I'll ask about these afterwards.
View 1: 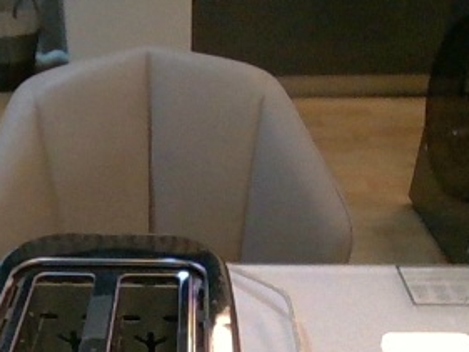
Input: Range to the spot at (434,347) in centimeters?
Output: It's roughly 65.3 centimeters from the lens.
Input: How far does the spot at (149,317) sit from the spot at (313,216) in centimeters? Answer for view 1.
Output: Approximately 46.1 centimeters.
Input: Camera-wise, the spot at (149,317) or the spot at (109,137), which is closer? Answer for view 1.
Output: The closer one is the spot at (149,317).
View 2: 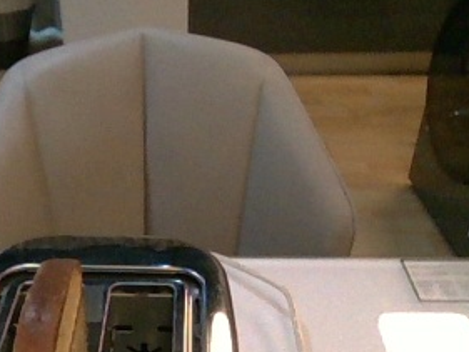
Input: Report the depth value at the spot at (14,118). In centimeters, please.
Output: The spot at (14,118) sits about 80.9 centimeters away.
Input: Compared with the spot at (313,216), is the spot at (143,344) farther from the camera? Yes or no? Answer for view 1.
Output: no
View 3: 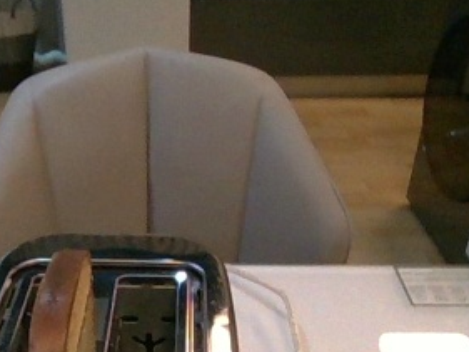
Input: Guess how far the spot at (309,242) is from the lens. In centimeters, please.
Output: The camera is 84.9 centimeters from the spot at (309,242).
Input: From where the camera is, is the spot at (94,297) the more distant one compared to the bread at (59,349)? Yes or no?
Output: yes
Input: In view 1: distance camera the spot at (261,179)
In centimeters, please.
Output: Estimated at 89.5 centimeters.
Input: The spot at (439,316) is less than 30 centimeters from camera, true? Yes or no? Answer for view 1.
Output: no
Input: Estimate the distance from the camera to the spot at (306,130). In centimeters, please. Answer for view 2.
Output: That's 85.5 centimeters.
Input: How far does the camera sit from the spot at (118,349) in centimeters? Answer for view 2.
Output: Around 39.4 centimeters.
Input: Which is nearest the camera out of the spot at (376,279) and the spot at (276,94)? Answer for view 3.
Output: The spot at (376,279) is closer.
